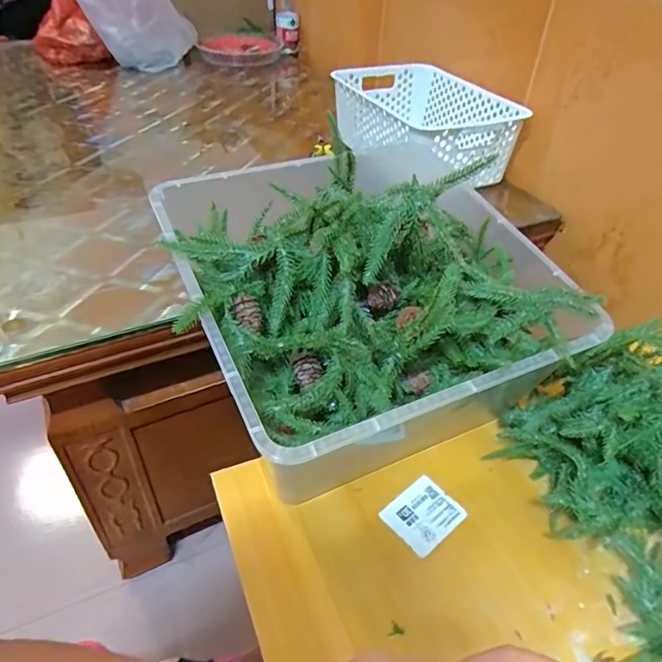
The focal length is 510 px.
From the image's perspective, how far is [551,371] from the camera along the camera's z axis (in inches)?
17.67

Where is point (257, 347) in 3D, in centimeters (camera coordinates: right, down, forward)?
(-5.5, 1.2, 37.8)

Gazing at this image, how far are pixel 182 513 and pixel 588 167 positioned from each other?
2.678 feet

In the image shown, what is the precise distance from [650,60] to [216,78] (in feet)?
3.680

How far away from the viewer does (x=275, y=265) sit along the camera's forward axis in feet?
1.306

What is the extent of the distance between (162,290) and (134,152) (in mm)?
482

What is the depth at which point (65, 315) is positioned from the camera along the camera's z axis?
560 millimetres

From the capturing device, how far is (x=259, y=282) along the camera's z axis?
400 mm

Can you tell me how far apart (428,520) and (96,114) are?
109.5 centimetres

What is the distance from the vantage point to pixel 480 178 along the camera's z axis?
2.665ft

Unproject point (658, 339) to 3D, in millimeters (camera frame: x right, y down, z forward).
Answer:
(254, 6, 396)

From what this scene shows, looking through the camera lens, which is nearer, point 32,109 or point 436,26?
point 32,109

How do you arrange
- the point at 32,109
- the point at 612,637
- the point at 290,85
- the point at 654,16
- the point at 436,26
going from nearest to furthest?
the point at 612,637
the point at 654,16
the point at 32,109
the point at 436,26
the point at 290,85

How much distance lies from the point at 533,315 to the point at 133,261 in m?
0.481

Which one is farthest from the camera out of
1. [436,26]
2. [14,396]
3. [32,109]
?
[436,26]

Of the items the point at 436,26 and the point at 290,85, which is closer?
the point at 436,26

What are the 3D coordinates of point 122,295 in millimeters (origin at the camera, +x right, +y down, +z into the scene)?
(-242, -42, 592)

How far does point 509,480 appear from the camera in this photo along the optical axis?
1.473 feet

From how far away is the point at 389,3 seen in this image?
4.005 ft

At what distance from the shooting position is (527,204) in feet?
2.587

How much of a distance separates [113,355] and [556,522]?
18.07 inches

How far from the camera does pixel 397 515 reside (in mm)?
419
